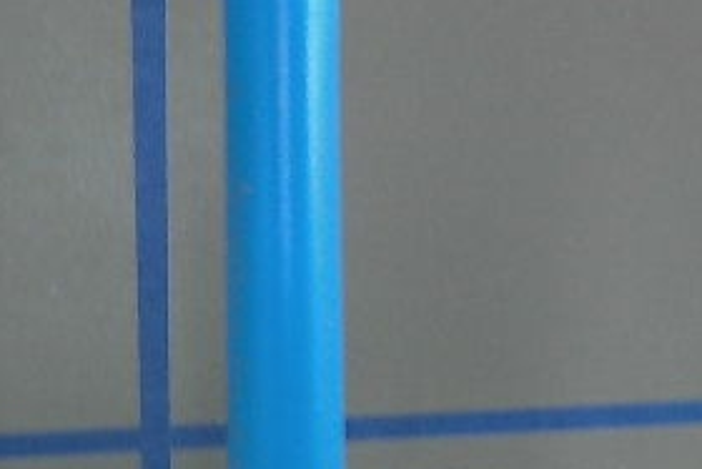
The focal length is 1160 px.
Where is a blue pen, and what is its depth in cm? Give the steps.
Position in the image: (284, 221)
Edges: (228, 355), (341, 354)
Size in the image = sqrt((341 - 228)**2 + (355 - 354)**2) = 113 px
Physical size ~ 1.4 cm
Depth = focal length * physical size / size in the image = 1160 * 1.4 / 113 = 14.4 cm
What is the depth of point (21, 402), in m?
0.382
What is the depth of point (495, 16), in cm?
34.5
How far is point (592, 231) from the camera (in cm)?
37.5
